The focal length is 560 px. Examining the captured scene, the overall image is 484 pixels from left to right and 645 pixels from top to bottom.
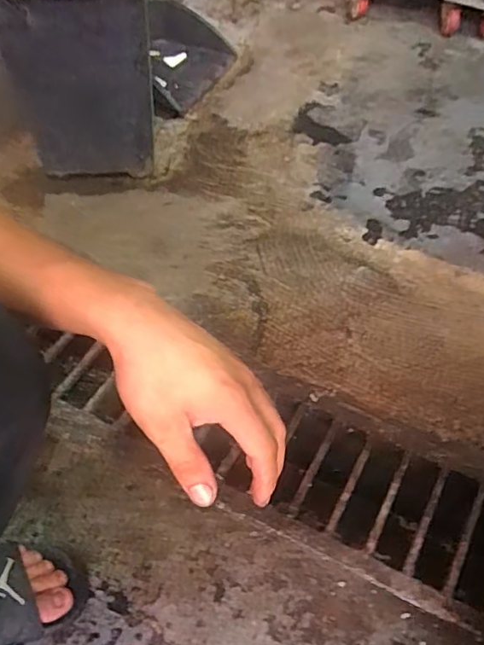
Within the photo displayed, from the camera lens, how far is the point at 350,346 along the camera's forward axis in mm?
814

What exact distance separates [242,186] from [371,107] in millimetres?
364

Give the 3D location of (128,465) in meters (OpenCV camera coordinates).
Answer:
(-0.144, 0.182, 0.684)

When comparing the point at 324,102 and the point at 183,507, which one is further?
the point at 324,102

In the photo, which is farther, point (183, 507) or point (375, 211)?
point (375, 211)

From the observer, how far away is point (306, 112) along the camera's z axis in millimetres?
1174

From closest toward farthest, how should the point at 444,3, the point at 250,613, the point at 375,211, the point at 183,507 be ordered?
the point at 250,613 < the point at 183,507 < the point at 375,211 < the point at 444,3

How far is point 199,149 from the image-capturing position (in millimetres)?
1073

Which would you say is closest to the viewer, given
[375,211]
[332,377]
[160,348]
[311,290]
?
[160,348]

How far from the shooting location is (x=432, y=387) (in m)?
0.775

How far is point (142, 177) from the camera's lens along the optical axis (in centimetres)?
102.1

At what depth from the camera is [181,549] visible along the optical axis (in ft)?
2.032

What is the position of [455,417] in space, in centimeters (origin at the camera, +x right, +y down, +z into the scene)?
(29.1, 13.2, 74.9)

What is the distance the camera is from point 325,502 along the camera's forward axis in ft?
2.747

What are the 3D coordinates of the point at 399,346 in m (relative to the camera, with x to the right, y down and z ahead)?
(0.228, 0.039, 0.816)

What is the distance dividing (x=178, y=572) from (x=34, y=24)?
2.474 feet

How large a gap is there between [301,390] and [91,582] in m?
0.367

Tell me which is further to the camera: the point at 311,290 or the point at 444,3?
the point at 444,3

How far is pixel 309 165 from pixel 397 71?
0.390 m

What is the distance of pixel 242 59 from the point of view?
1.283 m

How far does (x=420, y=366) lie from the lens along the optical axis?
0.795 meters

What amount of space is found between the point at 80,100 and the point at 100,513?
2.078 ft

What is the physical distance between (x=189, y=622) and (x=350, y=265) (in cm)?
59.0
